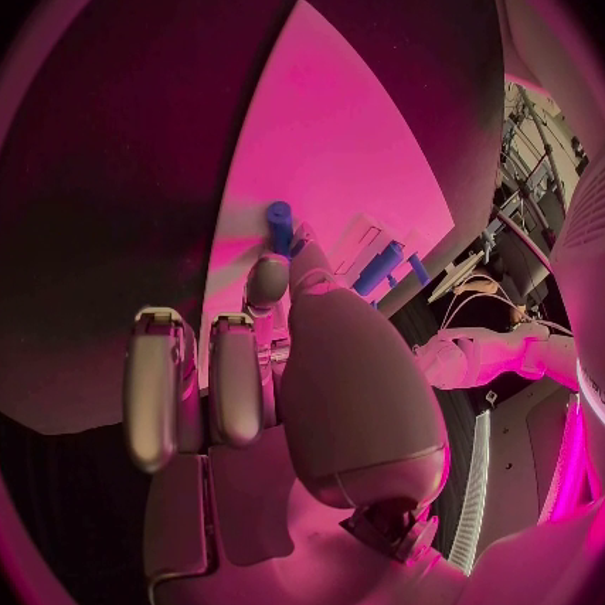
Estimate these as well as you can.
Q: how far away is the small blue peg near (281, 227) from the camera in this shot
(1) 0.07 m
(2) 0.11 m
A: 2
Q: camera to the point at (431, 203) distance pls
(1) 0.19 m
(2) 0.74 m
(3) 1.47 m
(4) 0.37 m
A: 1
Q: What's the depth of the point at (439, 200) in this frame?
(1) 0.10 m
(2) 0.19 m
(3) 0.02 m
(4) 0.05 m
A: 2
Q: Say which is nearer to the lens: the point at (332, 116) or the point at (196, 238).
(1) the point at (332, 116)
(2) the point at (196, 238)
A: 1
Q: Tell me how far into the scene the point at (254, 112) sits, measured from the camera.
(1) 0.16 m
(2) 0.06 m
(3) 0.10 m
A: 2
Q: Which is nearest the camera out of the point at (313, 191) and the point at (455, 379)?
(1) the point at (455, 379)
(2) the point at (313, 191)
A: 2
